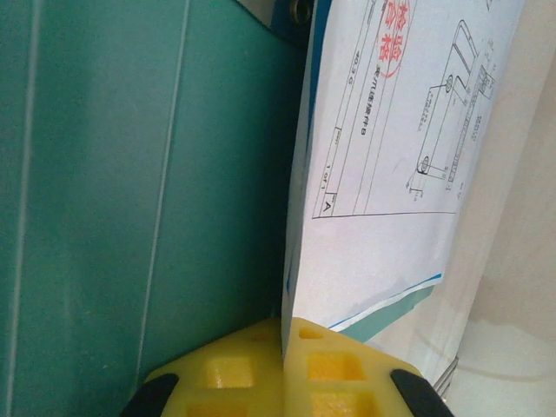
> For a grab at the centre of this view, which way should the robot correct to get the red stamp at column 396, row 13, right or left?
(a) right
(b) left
a
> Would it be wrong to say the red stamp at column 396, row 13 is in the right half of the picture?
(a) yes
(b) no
b
